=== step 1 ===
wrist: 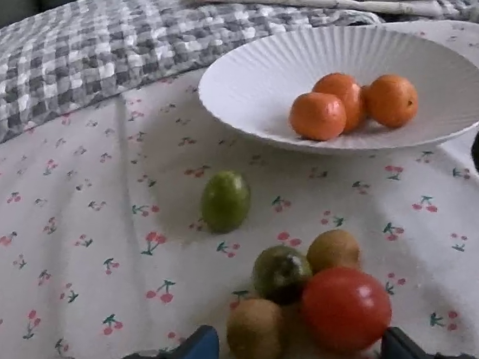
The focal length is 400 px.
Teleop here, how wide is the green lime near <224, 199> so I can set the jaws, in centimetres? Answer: Approx. 2.8 centimetres
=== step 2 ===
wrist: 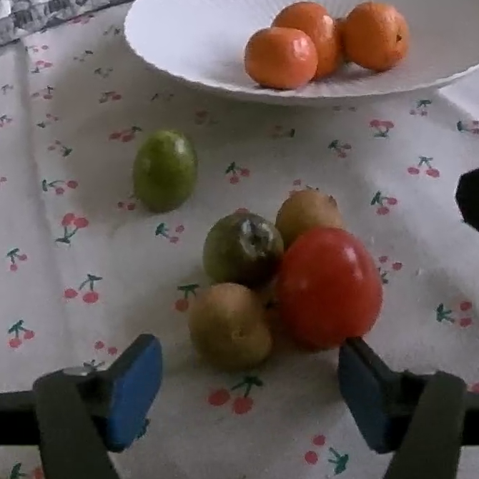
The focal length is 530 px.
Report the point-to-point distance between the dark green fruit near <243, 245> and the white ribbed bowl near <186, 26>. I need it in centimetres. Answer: Approx. 18.1 centimetres
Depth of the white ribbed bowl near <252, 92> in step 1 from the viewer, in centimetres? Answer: Approx. 29.7 centimetres
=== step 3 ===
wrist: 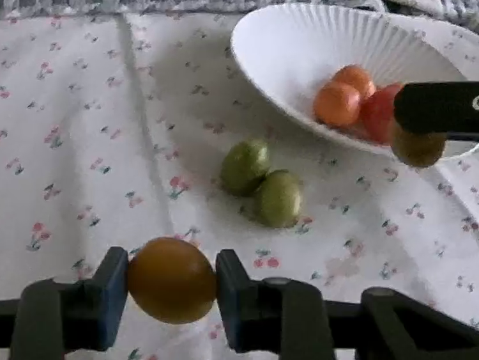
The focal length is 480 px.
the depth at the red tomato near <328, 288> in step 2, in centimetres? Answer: Approx. 15.8 centimetres
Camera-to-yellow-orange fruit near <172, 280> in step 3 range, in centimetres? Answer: Approx. 14.0 centimetres
